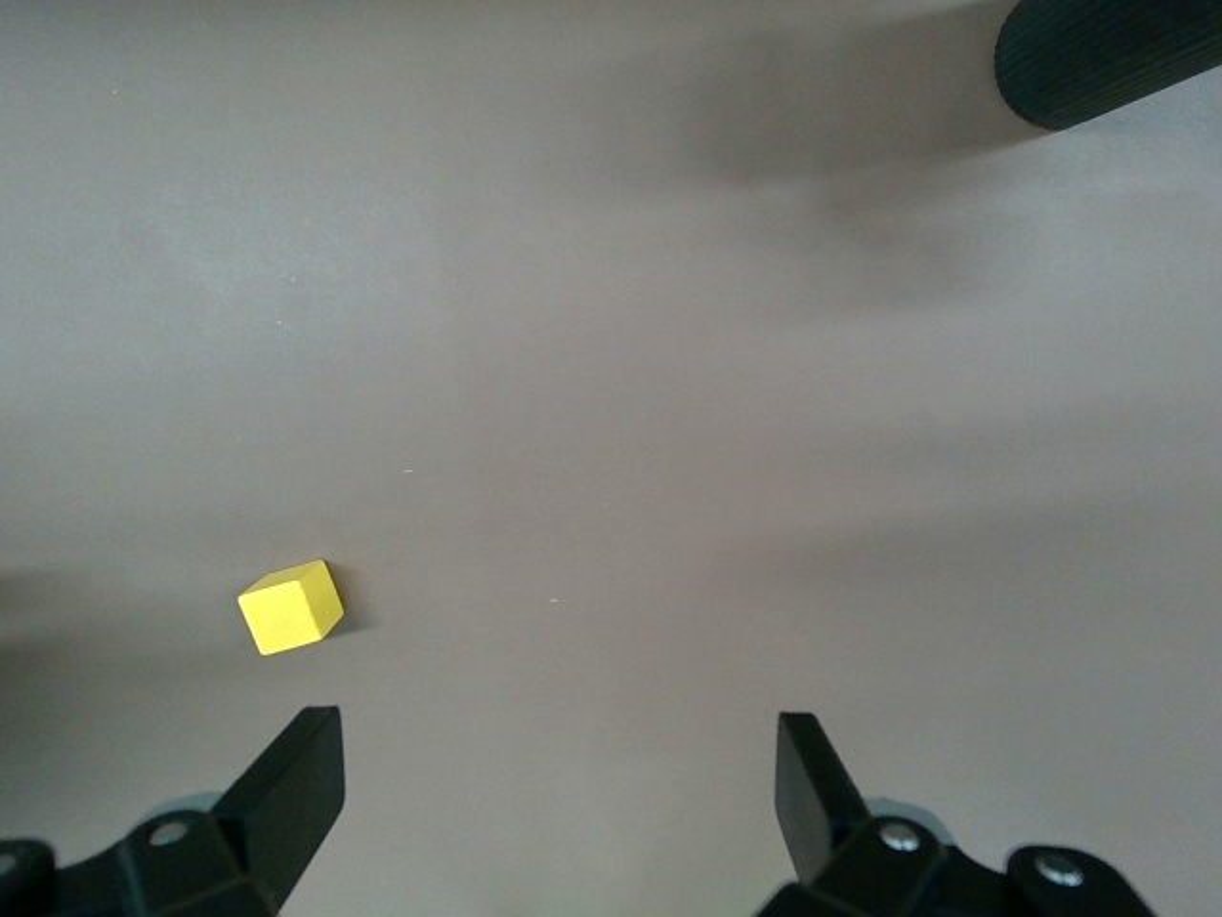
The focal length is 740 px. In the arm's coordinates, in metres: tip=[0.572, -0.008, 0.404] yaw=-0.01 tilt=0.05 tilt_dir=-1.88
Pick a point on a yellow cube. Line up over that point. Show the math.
Yellow cube: pixel (291, 610)
Spot straight below the gripper: (604, 452)
Error right in the picture ≈ -0.228 m
Error up in the picture ≈ -0.107 m
Picture right, in the arm's axes = (cos(yaw), sin(yaw)) = (cos(-0.01), sin(-0.01)) = (1.000, -0.010)
Picture up, in the arm's axes = (-sin(yaw), cos(yaw)) = (0.010, 1.000)
Move = error right · picture right + error up · picture up = -0.228 · (1.000, -0.010) + (-0.107) · (0.010, 1.000) = (-0.229, -0.105) m
Target = tip + move = (0.572, -0.008) + (-0.229, -0.105) = (0.343, -0.113) m
Length of the move = √((-0.229)² + (-0.105)²) = 0.252 m
Lined up before the move (within 0.02 m)? 0.252 ≥ 0.02, so no
